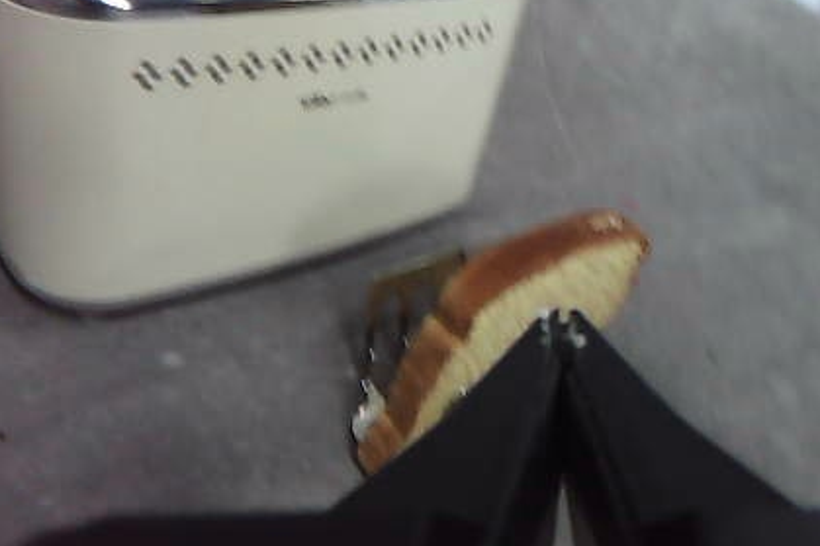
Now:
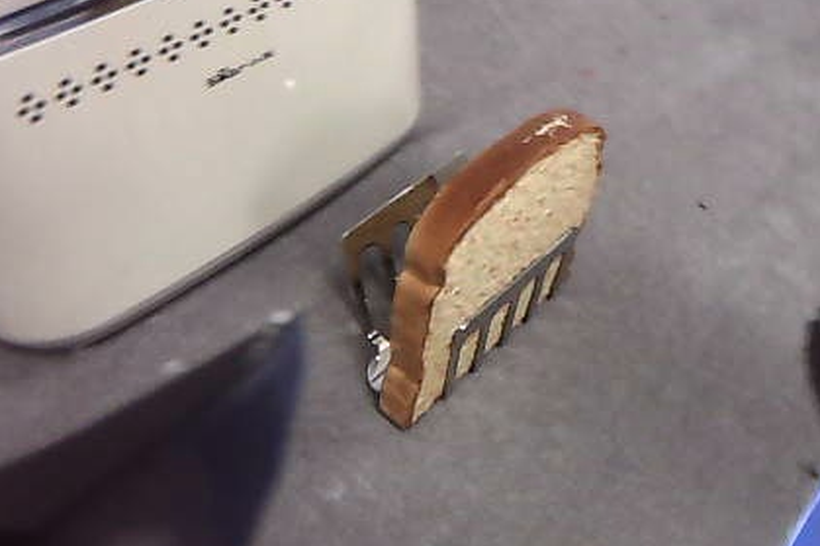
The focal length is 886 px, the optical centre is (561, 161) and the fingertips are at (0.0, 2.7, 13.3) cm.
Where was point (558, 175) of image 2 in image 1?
[596, 270]
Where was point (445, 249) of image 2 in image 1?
[478, 302]
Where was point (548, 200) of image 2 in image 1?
[581, 292]
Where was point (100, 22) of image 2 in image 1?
[231, 20]
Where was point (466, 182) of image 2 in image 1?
[514, 249]
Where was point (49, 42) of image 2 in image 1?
[182, 23]
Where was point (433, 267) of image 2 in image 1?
[462, 316]
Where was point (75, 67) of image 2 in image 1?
[196, 52]
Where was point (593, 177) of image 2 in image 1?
[624, 286]
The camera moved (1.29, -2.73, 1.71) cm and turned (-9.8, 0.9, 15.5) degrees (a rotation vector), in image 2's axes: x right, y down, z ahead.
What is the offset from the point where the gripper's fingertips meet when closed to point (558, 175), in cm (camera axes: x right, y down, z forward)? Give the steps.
Match in image 1: (596, 270)
Lens distortion: small
Without the rotation = (596, 270) rotated by (9.8, -0.9, -15.5) degrees = (589, 108)
Parallax in y = 108 − 175 = -67 px
Pixels from centre = 108 − 161 = -53 px
Depth = (focal length × move down − pixels from centre × move ahead) ÷ parallax = (886 × (-2.73) − (-53) × 1.71) ÷ (-67) = (-2418.78 − (-90.63)) ÷ (-67) = -2328.15 ÷ (-67) = 34.7 cm
Right of the camera = (x − centre x) × depth ÷ focal length = (558 − 561) × 34.7 ÷ 886 = -0.1 cm
Down from the camera = (y − centre y) × depth ÷ focal length = (175 − 161) × 34.7 ÷ 886 = 0.5 cm
Offset = (right, down, depth) − fingertips = (-0.1, 0.5, 34.7) − (0.0, 2.7, 13.3) = (-0.1, -2.2, 21.4) cm
Would closing now pinch that exact spot? no
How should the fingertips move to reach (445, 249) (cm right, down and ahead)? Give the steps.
Match in image 1: (478, 302)
Lens distortion: small
Without the rotation = (478, 302) rotated by (9.8, -0.9, -15.5) degrees = (485, 170)
Parallax in y = 170 − 249 = -79 px
Pixels from centre = 170 − 161 = 9 px
Depth = (focal length × move down − pixels from centre × move ahead) ÷ parallax = (886 × (-2.73) − 9 × 1.71) ÷ (-79) = (-2418.78 − 15.39) ÷ (-79) = -2434.17 ÷ (-79) = 30.8 cm
Right of the camera = (x − centre x) × depth ÷ focal length = (445 − 561) × 30.8 ÷ 886 = -4.0 cm
Down from the camera = (y − centre y) × depth ÷ focal length = (249 − 161) × 30.8 ÷ 886 = 3.1 cm
Offset = (right, down, depth) − fingertips = (-4.0, 3.1, 30.8) − (0.0, 2.7, 13.3) = (-4.0, 0.4, 17.5) cm
Would closing now pinch that exact spot? no
